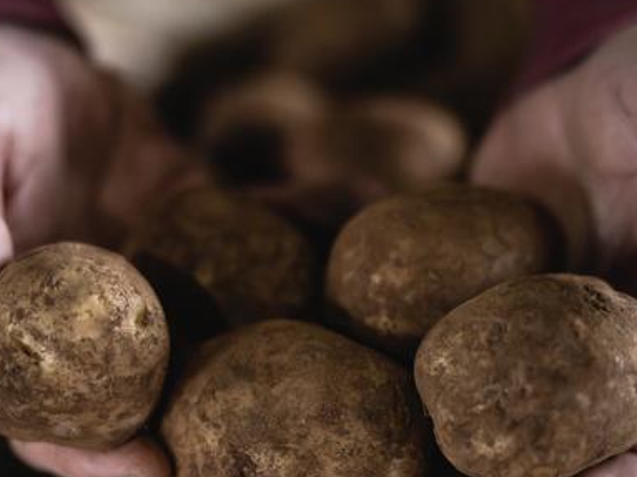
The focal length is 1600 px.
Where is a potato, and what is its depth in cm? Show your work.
Pixel: (295, 431)
Endpoints: (165, 417), (424, 451)
Size in pixels = sqrt((424 - 165)**2 + (451 - 417)**2) = 261 px
True size ~ 8.8 cm
Depth = focal length * true size / size in pixels = 1600 * 8.8 / 261 = 53.9 cm
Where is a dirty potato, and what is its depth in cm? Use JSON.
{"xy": [543, 378], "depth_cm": 50.7}
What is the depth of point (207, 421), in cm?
54.3
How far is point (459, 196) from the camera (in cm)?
58.6
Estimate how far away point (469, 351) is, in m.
0.517
